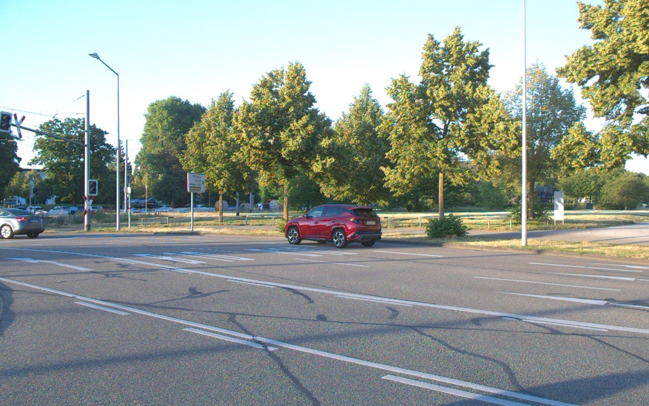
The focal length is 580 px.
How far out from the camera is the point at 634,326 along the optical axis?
25.1ft

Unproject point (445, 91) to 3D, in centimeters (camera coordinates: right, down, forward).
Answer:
(519, -455, 2454)

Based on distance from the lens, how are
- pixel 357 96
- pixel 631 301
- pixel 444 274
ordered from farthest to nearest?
pixel 357 96 → pixel 444 274 → pixel 631 301

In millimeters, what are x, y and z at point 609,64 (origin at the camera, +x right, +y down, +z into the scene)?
(9641, -4460, 19397)

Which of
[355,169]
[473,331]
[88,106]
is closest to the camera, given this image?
[473,331]

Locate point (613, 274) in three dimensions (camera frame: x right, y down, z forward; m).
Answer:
(6.92, 1.64, 13.76)

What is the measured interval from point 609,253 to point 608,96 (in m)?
5.13

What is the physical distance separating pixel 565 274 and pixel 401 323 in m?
7.67

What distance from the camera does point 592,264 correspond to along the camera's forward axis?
1648cm

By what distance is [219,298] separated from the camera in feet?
31.3

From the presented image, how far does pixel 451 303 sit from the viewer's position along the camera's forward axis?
932 centimetres

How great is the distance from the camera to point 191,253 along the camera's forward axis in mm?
18999

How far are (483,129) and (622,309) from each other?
16.9 meters

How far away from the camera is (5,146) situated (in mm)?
58725

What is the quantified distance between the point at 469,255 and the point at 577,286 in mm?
7490

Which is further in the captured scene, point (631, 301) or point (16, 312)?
point (631, 301)

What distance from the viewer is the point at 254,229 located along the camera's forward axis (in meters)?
38.1

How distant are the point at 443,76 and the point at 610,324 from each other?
2040 centimetres

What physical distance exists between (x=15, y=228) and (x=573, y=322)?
27.5 metres

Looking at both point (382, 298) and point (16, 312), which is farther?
point (382, 298)

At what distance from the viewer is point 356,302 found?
9397mm

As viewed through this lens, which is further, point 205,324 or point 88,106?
point 88,106

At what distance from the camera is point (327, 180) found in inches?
1356
